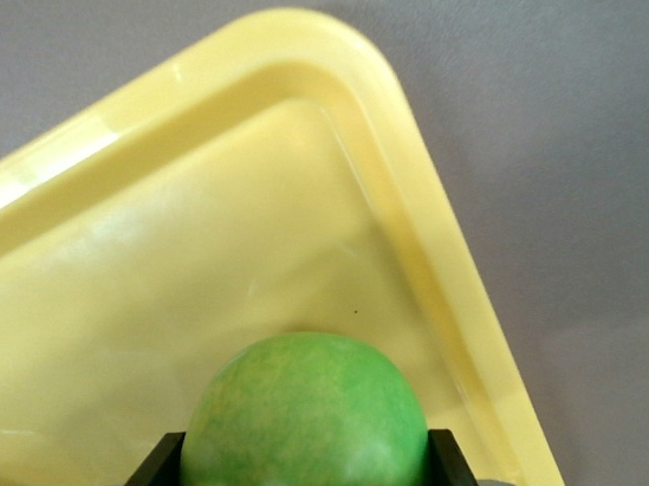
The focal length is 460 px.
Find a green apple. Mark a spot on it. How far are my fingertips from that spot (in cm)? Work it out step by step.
Where the fingertips would meet: at (308, 444), depth: about 16.4 cm
Green apple: at (305, 453), depth: about 12.4 cm
Ahead = object depth - fingertip depth = 12.4 - 16.4 = -4.0 cm
Right of the fingertips: about 0.2 cm
Down from the fingertips: about -1.2 cm
Total distance = sqrt(ahead^2 + right^2 + down^2) = sqrt((-4.0)^2 + 0.2^2 + (-1.2)^2) = 4.2 cm
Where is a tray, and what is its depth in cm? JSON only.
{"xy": [250, 195], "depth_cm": 17.7}
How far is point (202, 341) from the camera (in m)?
0.203
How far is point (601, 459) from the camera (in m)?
0.234
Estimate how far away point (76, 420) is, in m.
0.218
